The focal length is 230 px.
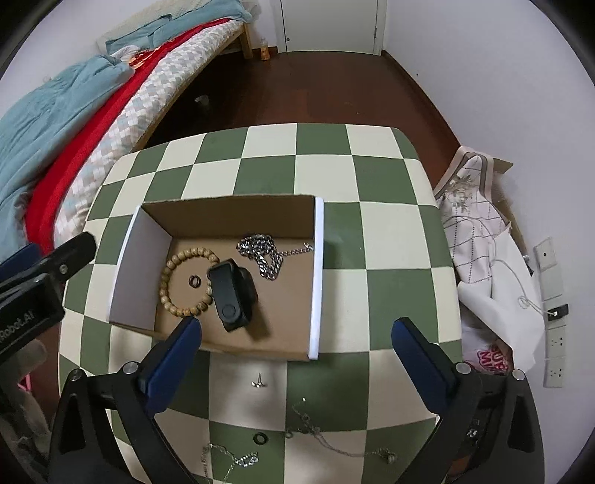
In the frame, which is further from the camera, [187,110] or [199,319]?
[187,110]

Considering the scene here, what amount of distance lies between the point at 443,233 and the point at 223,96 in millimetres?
1501

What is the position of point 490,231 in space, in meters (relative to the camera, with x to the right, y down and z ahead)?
(0.571, -0.062, 0.492)

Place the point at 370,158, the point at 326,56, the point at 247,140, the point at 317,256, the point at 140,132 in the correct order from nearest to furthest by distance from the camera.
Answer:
the point at 317,256, the point at 370,158, the point at 247,140, the point at 140,132, the point at 326,56

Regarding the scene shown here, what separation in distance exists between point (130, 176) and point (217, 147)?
173mm

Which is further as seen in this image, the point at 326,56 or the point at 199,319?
the point at 326,56

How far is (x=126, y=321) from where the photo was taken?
16.5 centimetres

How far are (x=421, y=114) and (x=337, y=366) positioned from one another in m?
1.413

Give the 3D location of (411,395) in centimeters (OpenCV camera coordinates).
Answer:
(11.0, 13.6, 16.8)

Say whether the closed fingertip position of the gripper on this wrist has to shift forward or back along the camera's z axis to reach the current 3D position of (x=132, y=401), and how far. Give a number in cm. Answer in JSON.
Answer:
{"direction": "back", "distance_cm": 8.3}

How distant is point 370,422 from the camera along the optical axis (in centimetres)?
16.2

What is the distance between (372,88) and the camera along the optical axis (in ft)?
3.695

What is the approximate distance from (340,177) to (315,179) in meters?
0.032

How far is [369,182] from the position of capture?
10.32 inches

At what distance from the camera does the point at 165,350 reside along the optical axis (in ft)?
0.239

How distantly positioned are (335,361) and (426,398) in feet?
0.436

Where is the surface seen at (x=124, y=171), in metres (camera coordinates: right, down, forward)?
(-0.320, -0.151, 0.317)

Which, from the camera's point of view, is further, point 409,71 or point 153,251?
point 409,71

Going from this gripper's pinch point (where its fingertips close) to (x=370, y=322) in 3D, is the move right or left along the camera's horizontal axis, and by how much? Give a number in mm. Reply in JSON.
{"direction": "right", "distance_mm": 68}

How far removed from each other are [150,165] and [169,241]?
0.180m

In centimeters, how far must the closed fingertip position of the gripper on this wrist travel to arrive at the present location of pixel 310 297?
8.5

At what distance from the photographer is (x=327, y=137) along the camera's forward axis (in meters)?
0.299

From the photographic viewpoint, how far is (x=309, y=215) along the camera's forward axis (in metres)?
0.198

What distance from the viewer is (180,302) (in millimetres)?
217

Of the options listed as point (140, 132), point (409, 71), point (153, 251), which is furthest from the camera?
point (409, 71)

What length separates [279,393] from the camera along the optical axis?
180 millimetres

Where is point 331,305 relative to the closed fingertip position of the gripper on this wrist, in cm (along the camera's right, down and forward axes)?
(3.2, 1.3, 8.0)
